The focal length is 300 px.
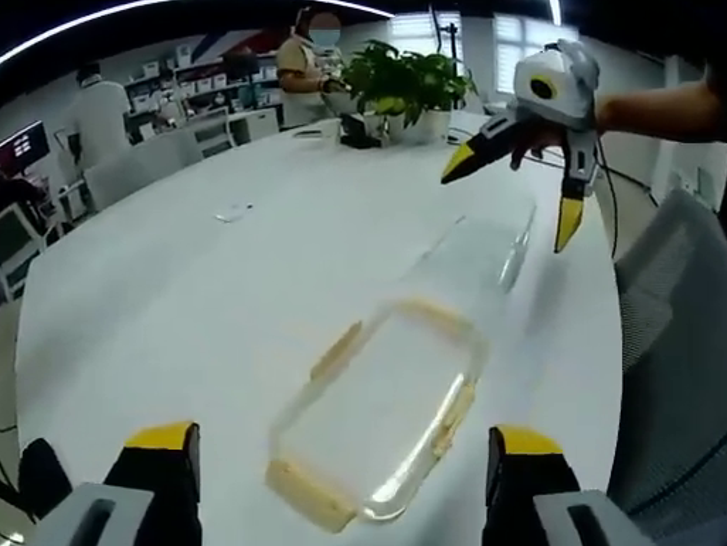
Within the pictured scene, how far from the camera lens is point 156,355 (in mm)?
238

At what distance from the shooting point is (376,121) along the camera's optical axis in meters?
0.85

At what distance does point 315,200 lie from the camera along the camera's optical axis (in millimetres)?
498

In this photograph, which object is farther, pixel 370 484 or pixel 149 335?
pixel 149 335

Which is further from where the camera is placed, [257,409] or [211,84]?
[211,84]

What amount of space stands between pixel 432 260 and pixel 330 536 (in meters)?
0.29

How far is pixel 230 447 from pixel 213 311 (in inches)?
6.16

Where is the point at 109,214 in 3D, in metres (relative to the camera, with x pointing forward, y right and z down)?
(0.610, -0.710, -0.179)

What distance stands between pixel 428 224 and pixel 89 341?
485mm

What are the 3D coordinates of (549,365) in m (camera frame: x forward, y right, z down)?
(0.219, 0.165, 0.078)

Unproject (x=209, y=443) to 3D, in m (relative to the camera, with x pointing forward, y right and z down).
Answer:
(0.173, -0.112, 0.124)

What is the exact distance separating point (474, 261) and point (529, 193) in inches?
12.40

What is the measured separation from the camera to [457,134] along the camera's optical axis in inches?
38.76

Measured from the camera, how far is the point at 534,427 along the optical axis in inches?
6.91

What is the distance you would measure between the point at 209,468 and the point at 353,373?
13.4 centimetres

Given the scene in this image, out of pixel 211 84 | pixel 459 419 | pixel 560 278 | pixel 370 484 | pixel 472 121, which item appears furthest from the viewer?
pixel 211 84

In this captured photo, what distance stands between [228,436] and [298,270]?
0.20 m

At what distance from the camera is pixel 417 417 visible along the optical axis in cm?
19.3

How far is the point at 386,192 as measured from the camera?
517 millimetres

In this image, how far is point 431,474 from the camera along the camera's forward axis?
0.521 feet

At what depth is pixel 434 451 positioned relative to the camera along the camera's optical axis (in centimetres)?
16.1

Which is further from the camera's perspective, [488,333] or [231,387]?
[488,333]

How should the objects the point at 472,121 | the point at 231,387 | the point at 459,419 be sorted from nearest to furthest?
the point at 459,419 < the point at 231,387 < the point at 472,121
